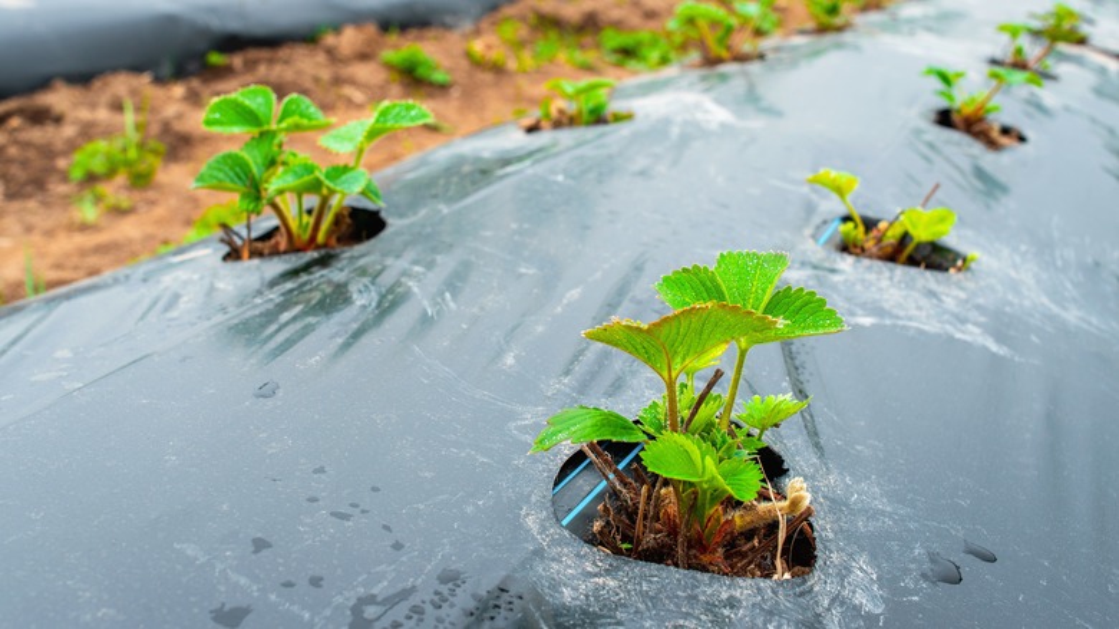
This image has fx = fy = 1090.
<question>what is distance of the green strawberry leaf at [682, 336] to the camera
1) 16 inches
2) 8 inches</question>
<answer>1</answer>
<question>Which one's further back, the point at [357, 415] or the point at [223, 534]?
1) the point at [223, 534]
2) the point at [357, 415]</question>
<answer>2</answer>
<question>Depth to the point at [1091, 506], please.
1) 33 inches
2) 20 inches
3) 54 inches
4) 12 inches</question>
<answer>2</answer>
<question>Along the viewing direction, how far away is the point at [883, 476]?
1) 20 inches
2) 13 inches</question>
<answer>1</answer>
<question>How far is the point at [1091, 506] to the green strawberry leaf at [682, 336]?
1) 10 inches
2) 17 inches</question>
<answer>1</answer>
